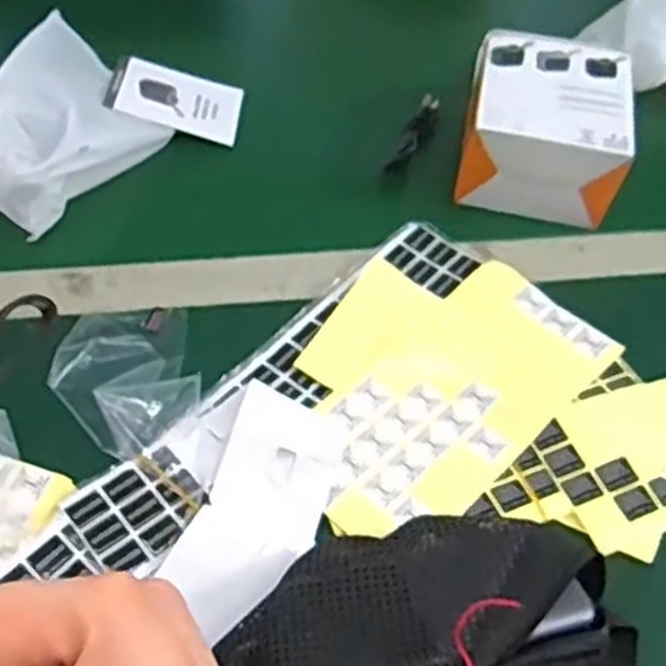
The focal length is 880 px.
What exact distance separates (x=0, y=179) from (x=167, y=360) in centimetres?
16.2

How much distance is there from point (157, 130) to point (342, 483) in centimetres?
31.4

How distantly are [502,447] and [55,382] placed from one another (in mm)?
249

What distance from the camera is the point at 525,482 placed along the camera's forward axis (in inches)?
18.89

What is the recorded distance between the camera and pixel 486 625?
0.371 m

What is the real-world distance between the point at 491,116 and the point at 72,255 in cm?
28.7

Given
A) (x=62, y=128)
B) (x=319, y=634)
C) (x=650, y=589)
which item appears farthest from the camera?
(x=62, y=128)

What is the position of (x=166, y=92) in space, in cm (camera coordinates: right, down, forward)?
(-12.8, -18.2, 66.2)

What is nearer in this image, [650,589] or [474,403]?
[650,589]

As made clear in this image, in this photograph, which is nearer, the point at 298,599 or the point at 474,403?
the point at 298,599

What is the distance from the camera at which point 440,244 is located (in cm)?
58.3

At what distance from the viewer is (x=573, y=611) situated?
38.5cm

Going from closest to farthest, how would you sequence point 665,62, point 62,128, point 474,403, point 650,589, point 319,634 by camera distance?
point 319,634 → point 650,589 → point 474,403 → point 62,128 → point 665,62

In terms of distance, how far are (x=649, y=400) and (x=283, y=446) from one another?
0.214 metres

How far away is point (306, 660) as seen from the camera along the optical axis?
1.171 ft

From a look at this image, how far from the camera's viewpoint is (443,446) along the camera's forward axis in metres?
0.488

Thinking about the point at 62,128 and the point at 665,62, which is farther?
the point at 665,62

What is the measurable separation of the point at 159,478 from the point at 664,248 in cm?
37.9

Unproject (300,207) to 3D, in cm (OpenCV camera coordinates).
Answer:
(-2.5, -8.8, 62.9)

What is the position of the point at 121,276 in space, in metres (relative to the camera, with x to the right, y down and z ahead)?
(-0.135, -0.035, 0.545)

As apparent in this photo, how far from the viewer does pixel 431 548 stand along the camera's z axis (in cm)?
39.9

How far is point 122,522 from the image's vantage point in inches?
16.71

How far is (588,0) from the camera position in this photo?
872 mm
